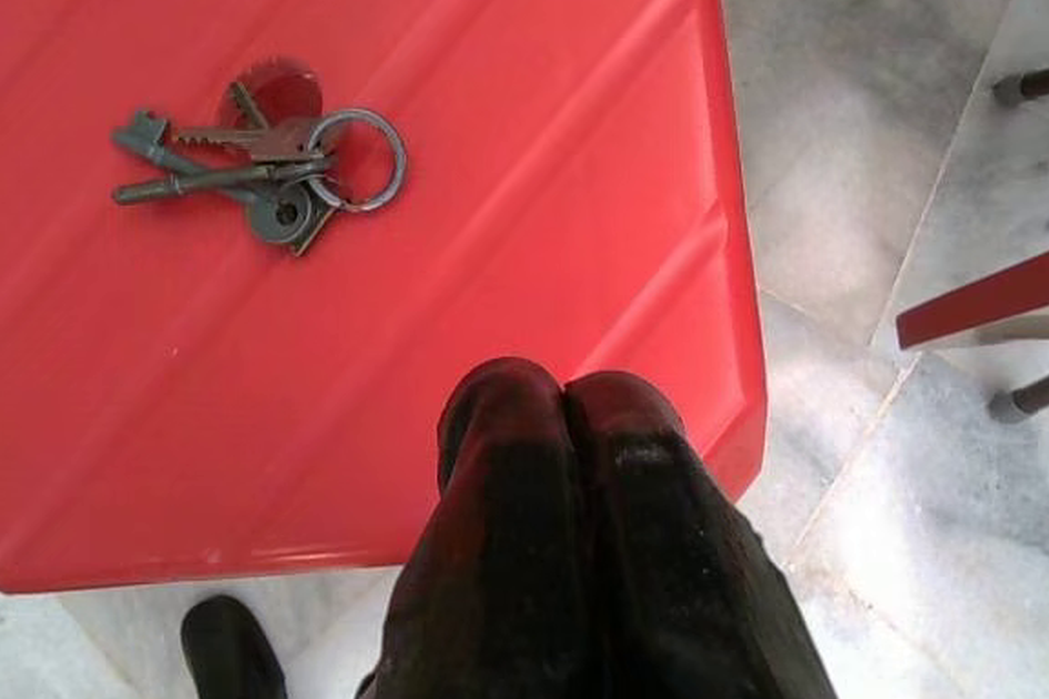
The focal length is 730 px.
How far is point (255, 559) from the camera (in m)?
0.198
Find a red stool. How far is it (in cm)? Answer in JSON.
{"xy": [505, 139], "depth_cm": 19.1}
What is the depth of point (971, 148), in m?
0.608
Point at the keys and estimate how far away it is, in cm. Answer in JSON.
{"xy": [259, 168], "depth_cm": 18.7}
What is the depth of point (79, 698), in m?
0.659
